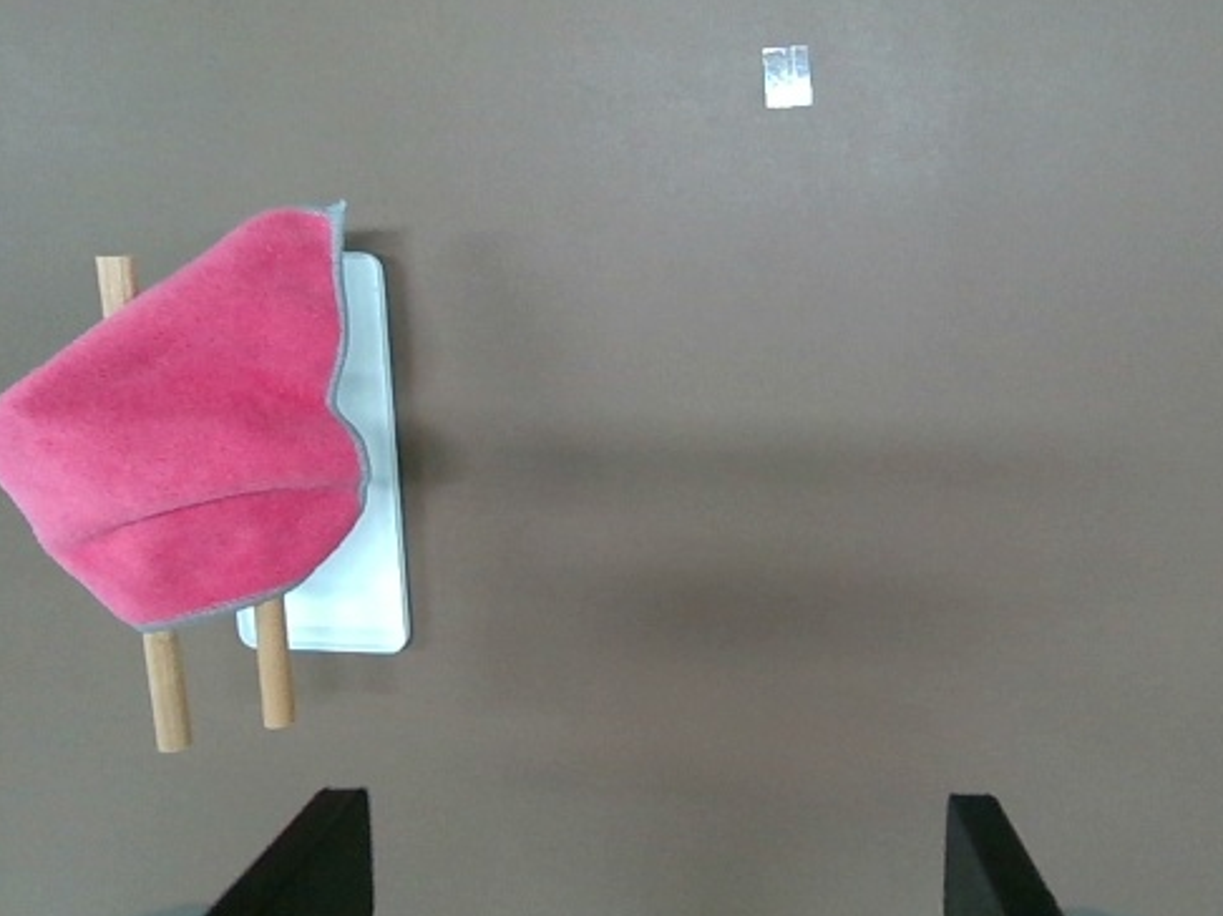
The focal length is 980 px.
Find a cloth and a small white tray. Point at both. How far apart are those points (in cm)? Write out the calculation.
Cloth: at (177, 456), depth ≈ 43.0 cm
Small white tray: at (351, 607), depth ≈ 59.1 cm
Offset in the image plane ≈ 9.5 cm
Depth offset = 59.1 − 43.0 = 16.1 cm
Total distance = √(offset in the image plane² + depth offset²) = √(9.5² + 16.1²) = 18.7 cm
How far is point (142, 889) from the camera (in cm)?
64.9
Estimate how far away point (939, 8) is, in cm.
50.3
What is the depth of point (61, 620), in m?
0.614
